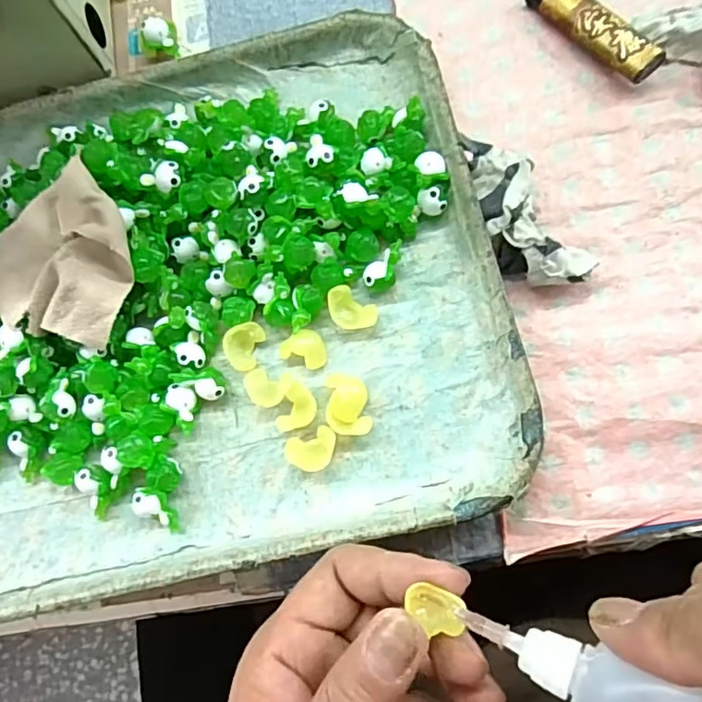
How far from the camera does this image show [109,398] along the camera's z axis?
0.277m

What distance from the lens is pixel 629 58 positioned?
288 mm

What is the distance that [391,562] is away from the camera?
0.701 ft

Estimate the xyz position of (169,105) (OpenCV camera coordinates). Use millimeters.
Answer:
(-100, -135, 318)

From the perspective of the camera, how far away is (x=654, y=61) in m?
0.286

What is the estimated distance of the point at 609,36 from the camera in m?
0.293

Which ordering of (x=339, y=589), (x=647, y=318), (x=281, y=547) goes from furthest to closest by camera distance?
(x=647, y=318) → (x=281, y=547) → (x=339, y=589)

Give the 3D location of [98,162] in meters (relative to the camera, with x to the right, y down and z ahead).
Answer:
(-0.122, -0.092, 0.280)

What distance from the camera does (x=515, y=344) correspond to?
0.842ft

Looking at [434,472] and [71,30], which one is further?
[71,30]

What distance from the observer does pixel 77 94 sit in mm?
316

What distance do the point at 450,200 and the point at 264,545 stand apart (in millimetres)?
183

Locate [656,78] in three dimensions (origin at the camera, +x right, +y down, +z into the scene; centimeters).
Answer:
(15.9, -14.2, 30.1)

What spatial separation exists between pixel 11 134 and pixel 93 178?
3.68 inches

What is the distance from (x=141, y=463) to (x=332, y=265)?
12.9 centimetres

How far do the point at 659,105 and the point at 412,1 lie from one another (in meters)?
0.146

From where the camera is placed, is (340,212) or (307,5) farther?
(307,5)

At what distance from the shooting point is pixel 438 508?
24.6cm

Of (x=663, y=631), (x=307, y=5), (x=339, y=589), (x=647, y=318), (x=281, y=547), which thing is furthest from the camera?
(x=307, y=5)

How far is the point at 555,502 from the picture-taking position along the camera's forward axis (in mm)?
261

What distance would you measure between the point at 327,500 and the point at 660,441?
15.6 centimetres

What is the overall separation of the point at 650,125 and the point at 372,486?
23.0 cm

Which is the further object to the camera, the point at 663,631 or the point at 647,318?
the point at 647,318
